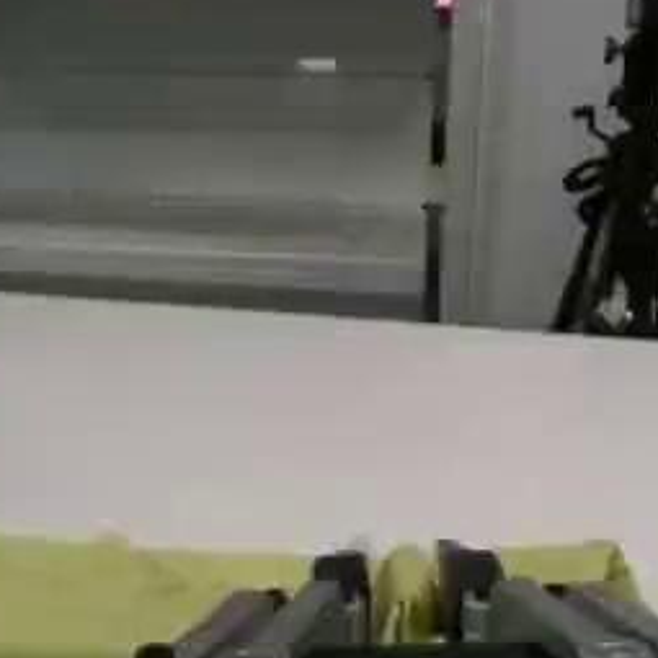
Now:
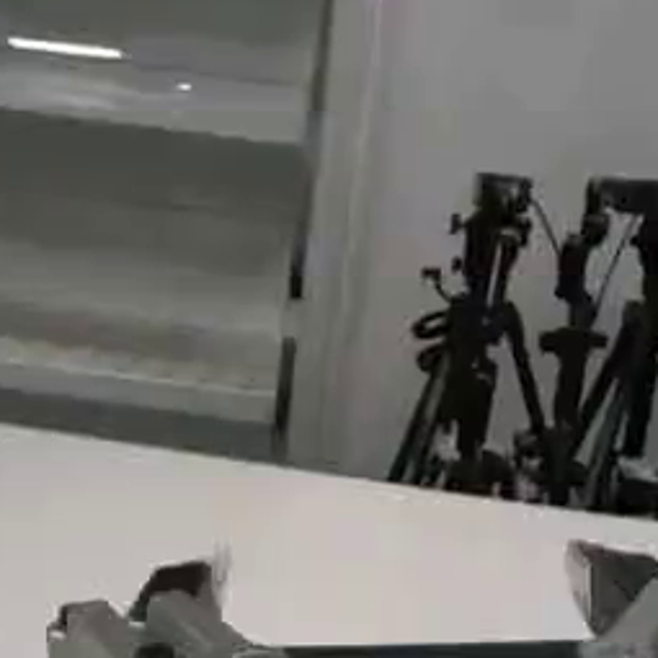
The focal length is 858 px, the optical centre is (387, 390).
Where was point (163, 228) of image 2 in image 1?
[285, 99]
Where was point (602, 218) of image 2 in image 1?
out of view
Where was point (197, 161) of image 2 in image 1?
[314, 19]
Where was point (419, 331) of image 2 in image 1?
[571, 184]
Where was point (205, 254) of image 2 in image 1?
[331, 122]
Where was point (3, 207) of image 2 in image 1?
[120, 96]
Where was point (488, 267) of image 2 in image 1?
out of view
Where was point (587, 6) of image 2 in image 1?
out of view
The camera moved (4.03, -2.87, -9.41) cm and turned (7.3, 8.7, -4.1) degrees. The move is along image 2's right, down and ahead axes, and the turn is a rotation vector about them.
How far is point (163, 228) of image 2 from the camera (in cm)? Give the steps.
In image 1: (285, 99)
Lens distortion: small
With the camera's turn undone = (285, 99) rotated by (-7.3, -8.7, 4.1) degrees = (173, 199)
Disparity in y = 199 - 228 = -29 px
Pixels from centre = 199 - 390 = -191 px
Depth = (focal length * move down - pixels from centre * move ahead) / disparity = (858 * (-2.87) - (-191) * (-9.41)) / (-29) = (-2462.46 - 1797.31) / (-29) = -4259.77 / (-29) = 146.9 cm
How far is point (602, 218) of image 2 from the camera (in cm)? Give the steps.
In image 1: out of view, so can't triangulate
Depth ~ 119.2 cm
